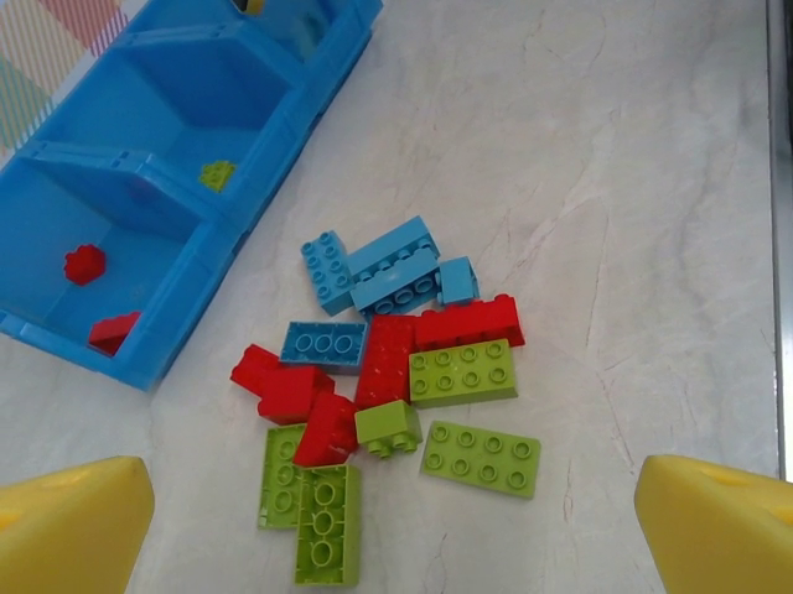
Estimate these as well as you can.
1. how much do we shift the wrist sideways to center the fingers on the small studded bricks
Measure in centimeters.
4.3 to the right
2. What is the forward (approach-axis) distance from the jaw tips to the bright blue moulded plastic tray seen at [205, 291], in centimeters?
30.3
3. Relative to my gripper, is the bright blue moulded plastic tray on the left or the right?
left
4. What distance along the pointing axis separates the jaws from the small studded bricks, in centimeters?
17.8
